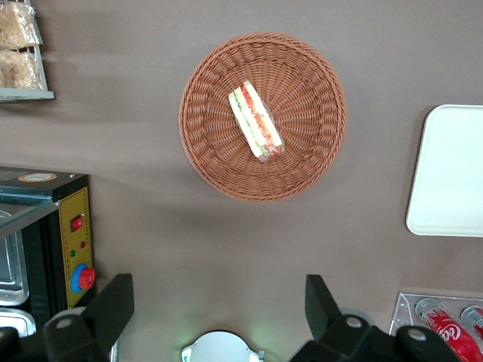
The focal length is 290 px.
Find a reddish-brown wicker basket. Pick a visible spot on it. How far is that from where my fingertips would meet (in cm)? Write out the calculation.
Where the fingertips would meet: at (221, 278), depth ≈ 16.3 cm
Reddish-brown wicker basket: at (294, 79), depth ≈ 52.9 cm
Forward = object depth - fingertip depth = 52.9 - 16.3 = 36.6 cm
Right of the fingertips ≈ 10.5 cm
Down from the fingertips ≈ -24.4 cm
Straight-line distance = √(forward² + right² + down²) = √(36.6² + 10.5² + (-24.4)²) = 45.2 cm
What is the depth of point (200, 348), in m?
0.664
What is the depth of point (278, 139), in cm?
45.2
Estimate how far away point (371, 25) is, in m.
0.515
